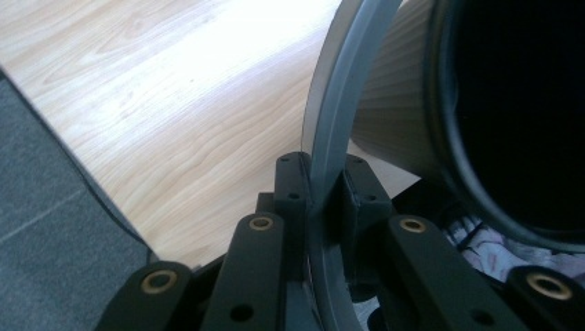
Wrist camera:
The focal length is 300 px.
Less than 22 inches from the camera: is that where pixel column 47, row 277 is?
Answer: No.
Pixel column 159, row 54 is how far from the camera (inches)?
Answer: 15.3 inches.
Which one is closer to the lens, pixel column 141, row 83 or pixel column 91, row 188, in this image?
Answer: Pixel column 141, row 83.
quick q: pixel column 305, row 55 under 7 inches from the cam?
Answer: No.
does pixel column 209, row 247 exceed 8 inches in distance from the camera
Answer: Yes.
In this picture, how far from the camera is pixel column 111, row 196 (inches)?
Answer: 16.1 inches.
